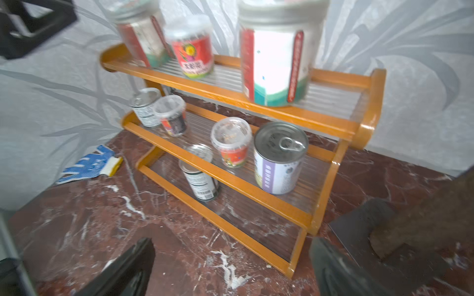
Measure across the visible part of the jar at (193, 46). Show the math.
Real size: about 5.5 cm
Edge pixels: (174, 52), (211, 42)
Apparent size = sqrt((211 - 174)^2 + (52 - 42)^2) = 38 px
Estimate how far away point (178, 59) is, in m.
0.250
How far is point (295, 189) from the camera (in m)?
0.281
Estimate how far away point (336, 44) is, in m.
0.409
